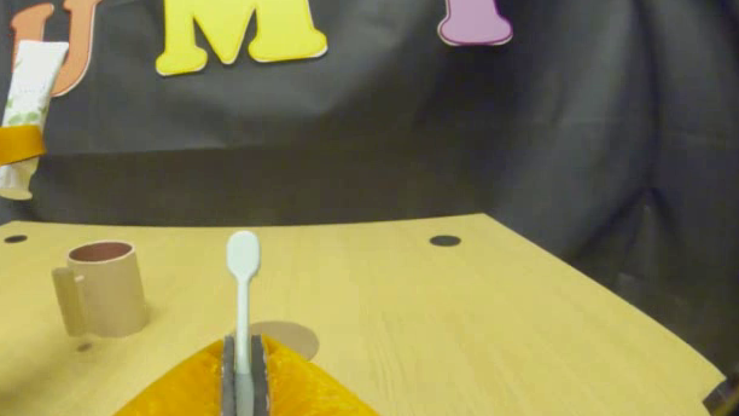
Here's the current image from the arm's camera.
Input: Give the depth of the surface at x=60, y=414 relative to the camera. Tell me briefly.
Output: Roughly 19.5 cm.
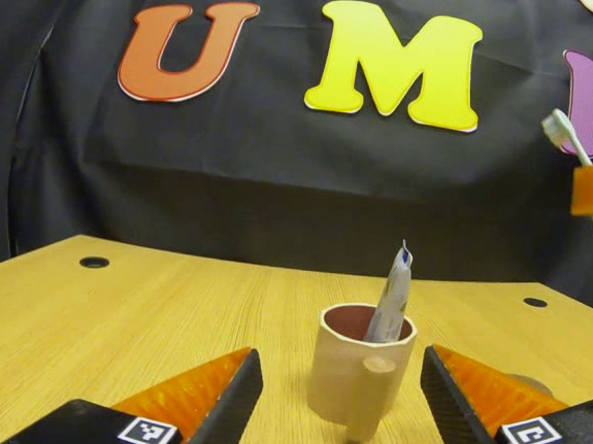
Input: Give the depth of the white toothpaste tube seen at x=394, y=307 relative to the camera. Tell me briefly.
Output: Roughly 20.6 cm.
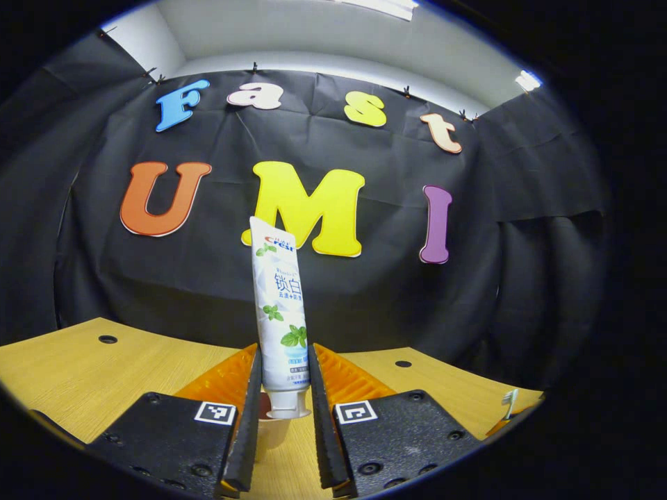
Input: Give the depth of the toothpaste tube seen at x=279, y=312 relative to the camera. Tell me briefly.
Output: Roughly 13.0 cm.
